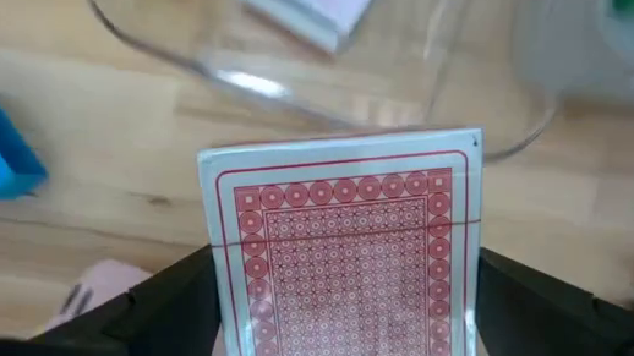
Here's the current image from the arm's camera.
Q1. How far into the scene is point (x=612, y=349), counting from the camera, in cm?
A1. approx. 6.0 cm

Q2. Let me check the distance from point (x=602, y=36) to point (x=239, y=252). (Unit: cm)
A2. approx. 25.7 cm

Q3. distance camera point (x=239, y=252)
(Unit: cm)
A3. approx. 9.3 cm

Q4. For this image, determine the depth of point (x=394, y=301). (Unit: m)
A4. approx. 0.099 m

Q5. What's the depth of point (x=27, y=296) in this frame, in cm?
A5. approx. 23.0 cm

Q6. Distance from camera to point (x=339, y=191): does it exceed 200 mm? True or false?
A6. false

